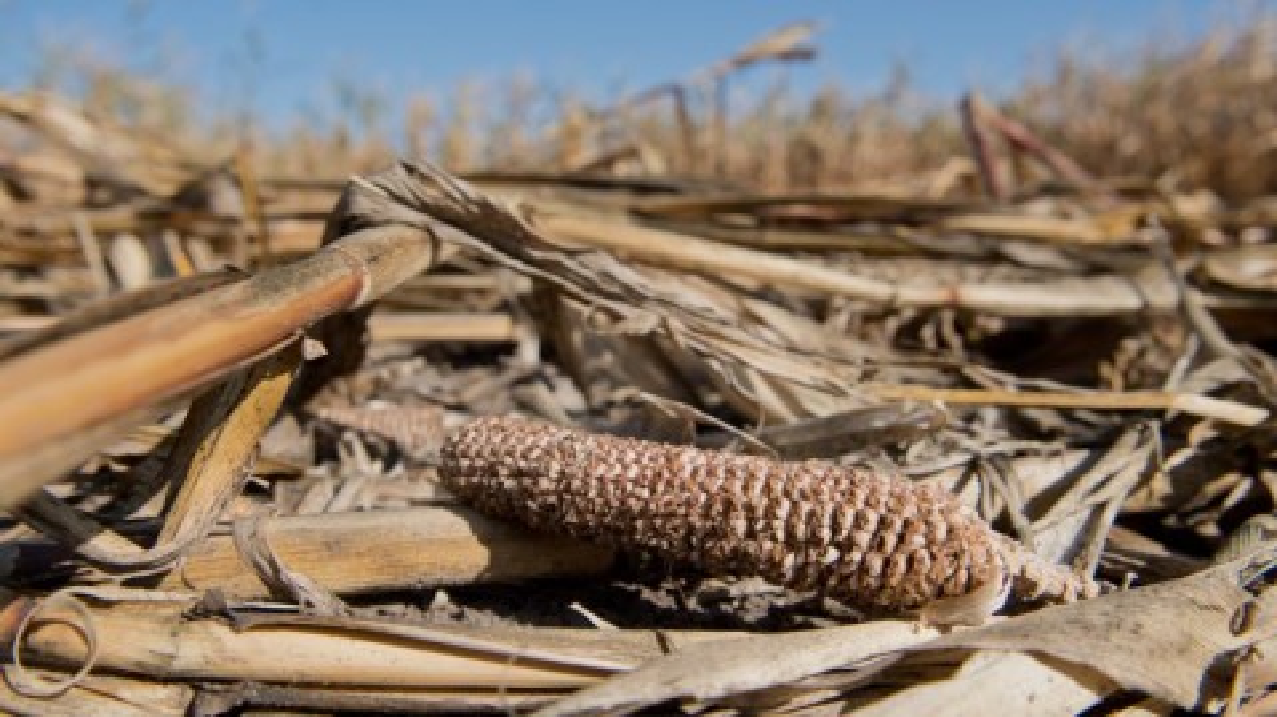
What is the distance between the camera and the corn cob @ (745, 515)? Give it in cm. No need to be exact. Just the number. 42
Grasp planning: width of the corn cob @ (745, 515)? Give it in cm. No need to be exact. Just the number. 3
